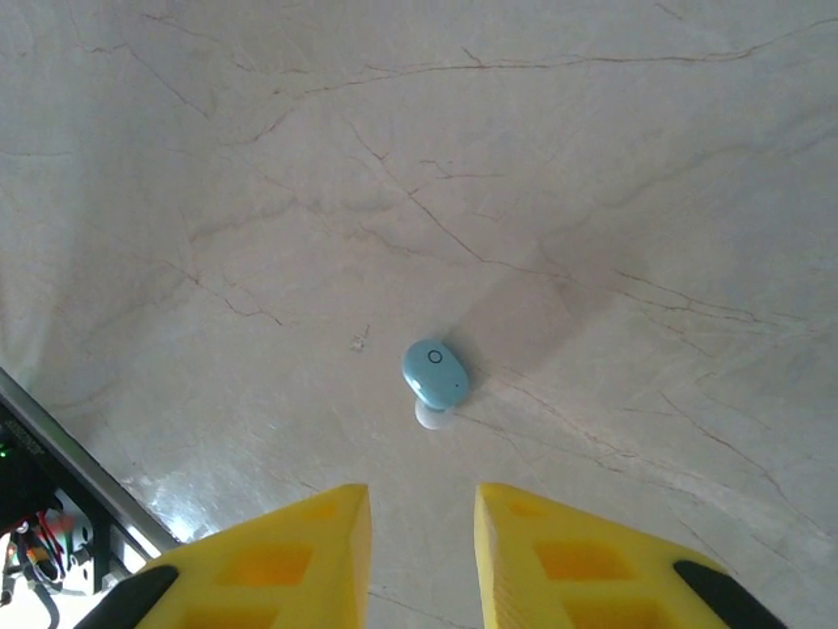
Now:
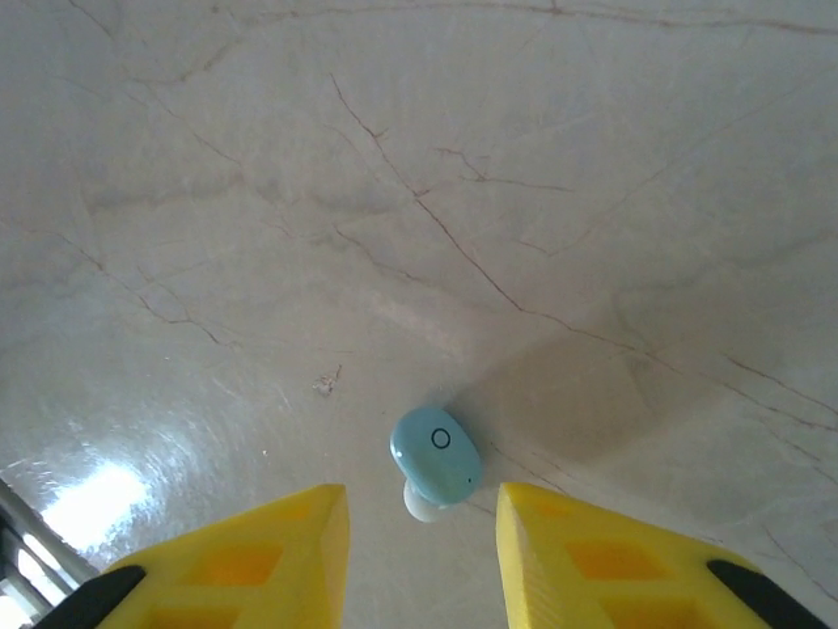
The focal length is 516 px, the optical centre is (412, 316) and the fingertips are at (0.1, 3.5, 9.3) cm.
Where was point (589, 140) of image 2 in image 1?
[510, 142]
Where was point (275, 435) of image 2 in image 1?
[325, 392]
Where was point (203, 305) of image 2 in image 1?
[270, 298]
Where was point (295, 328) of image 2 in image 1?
[335, 303]
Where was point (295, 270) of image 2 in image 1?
[334, 260]
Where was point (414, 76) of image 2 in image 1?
[402, 117]
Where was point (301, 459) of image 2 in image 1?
[344, 406]
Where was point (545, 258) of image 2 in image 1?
[494, 223]
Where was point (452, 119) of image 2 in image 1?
[427, 141]
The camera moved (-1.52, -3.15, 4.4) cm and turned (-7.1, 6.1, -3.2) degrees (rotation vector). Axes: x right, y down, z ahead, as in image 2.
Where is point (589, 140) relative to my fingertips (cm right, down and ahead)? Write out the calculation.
Same point in image 1: (510, 142)
Lens distortion: small
Without the rotation = (510, 142) rotated by (7.1, -6.1, 3.2) degrees = (469, 75)
Disparity in x = 469 - 589 = -120 px
Pixels from centre = 469 - 412 = 57 px
Depth = (focal length * move right - pixels from centre * move ahead) / disparity = (516 * (-1.52) - 57 * 4.4) / (-120) = (-784.32 - 250.8) / (-120) = -1035.12 / (-120) = 8.6 cm
Right of the camera = (x - centre x) * depth / focal length = (589 - 412) * 8.6 / 516 = 3.0 cm
Down from the camera = (y - centre y) * depth / focal length = (140 - 316) * 8.6 / 516 = -2.9 cm
From the fingertips = (right, down, depth) - fingertips = (3.0, -2.9, 8.6) - (0.1, 3.5, 9.3) = (2.9, -6.4, -0.7) cm
Between the fingers? no
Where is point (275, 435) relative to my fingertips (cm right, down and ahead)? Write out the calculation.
Same point in image 1: (325, 392)
Lens distortion: small
Without the rotation = (325, 392) rotated by (7.1, -6.1, 3.2) degrees = (266, 322)
Disparity in y = 322 - 435 = -113 px
Pixels from centre = 322 - 316 = 6 px
Depth = (focal length * move down - pixels from centre * move ahead) / disparity = (516 * (-3.15) - 6 * 4.4) / (-113) = (-1625.4 - 26.4) / (-113) = -1651.8 / (-113) = 14.6 cm
Right of the camera = (x - centre x) * depth / focal length = (275 - 412) * 14.6 / 516 = -3.9 cm
Down from the camera = (y - centre y) * depth / focal length = (435 - 316) * 14.6 / 516 = 3.4 cm
From the fingertips = (right, down, depth) - fingertips = (-3.9, 3.4, 14.6) - (0.1, 3.5, 9.3) = (-4.0, -0.1, 5.3) cm
Between the fingers? no
